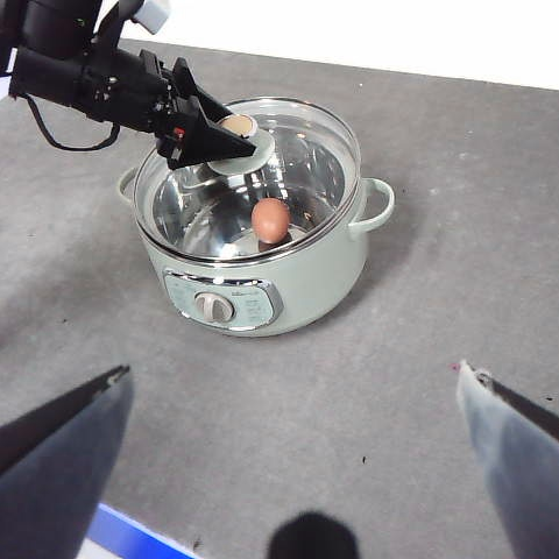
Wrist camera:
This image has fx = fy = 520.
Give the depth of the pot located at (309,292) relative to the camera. 52.2 centimeters
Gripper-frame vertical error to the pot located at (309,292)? down: 13.0 centimeters
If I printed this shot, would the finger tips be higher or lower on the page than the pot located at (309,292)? lower
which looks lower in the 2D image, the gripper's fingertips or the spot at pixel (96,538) the spot at pixel (96,538)
